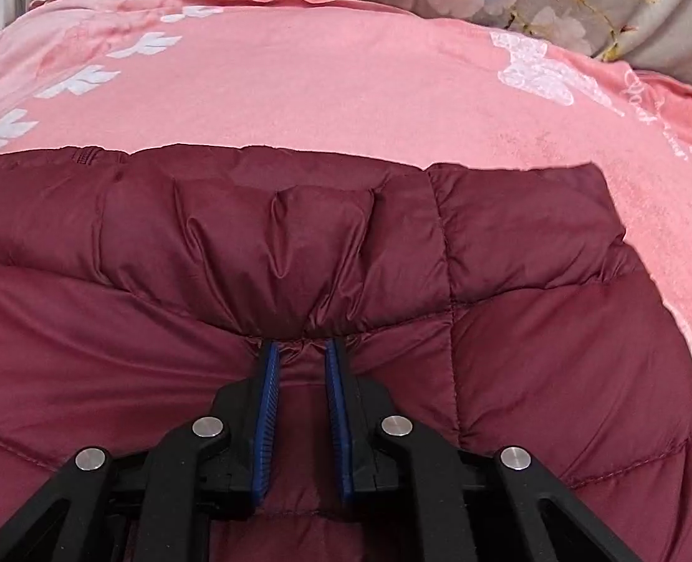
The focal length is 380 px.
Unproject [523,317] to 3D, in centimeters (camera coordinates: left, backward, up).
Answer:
(-5.6, -11.3, -1.2)

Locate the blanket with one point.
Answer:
(305,89)

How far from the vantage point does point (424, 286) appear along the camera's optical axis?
0.118m

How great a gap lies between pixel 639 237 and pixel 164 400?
0.994ft

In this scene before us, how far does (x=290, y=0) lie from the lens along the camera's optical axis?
55.3 centimetres

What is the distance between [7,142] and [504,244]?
0.427 meters

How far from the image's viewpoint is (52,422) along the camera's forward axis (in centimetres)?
8.4

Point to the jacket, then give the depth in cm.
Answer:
(118, 326), 10.3 cm

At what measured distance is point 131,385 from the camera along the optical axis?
0.099 m

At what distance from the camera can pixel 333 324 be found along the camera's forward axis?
0.383 ft

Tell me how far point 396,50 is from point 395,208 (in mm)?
407

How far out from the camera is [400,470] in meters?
0.068

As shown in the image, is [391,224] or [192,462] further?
[391,224]

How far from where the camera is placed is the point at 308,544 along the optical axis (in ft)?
0.254

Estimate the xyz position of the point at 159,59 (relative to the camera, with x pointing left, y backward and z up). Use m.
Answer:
(0.242, -0.405, 0.293)

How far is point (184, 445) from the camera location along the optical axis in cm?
6.5

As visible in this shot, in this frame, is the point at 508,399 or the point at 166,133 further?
the point at 166,133

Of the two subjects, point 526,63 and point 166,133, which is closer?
point 166,133

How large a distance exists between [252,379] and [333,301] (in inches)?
1.42
